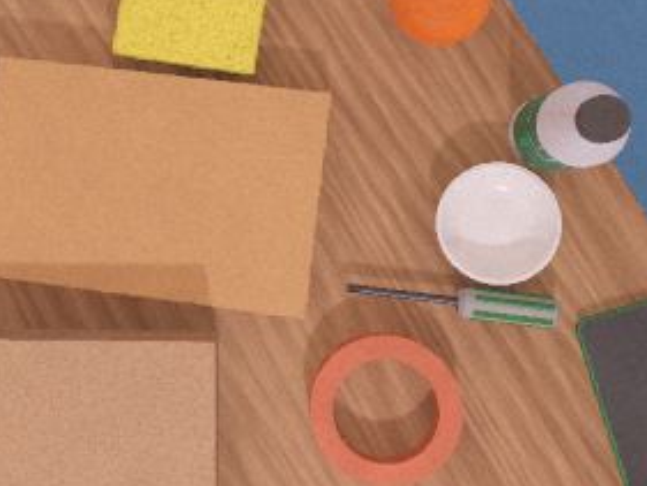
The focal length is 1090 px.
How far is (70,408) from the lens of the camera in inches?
30.08

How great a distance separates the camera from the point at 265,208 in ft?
2.65

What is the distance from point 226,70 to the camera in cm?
80.7

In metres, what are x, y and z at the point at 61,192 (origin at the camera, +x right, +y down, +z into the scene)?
(-0.197, -0.037, 0.799)

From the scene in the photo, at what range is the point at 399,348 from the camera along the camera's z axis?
0.82 metres

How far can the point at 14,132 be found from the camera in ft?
2.61

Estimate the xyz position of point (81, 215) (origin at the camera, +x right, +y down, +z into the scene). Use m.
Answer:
(-0.181, -0.020, 0.801)

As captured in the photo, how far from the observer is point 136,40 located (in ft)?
2.62

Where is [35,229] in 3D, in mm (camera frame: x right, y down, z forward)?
(-216, -9, 799)

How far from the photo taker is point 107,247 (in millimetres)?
803

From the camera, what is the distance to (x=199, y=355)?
0.77 metres

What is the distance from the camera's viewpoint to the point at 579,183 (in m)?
0.85
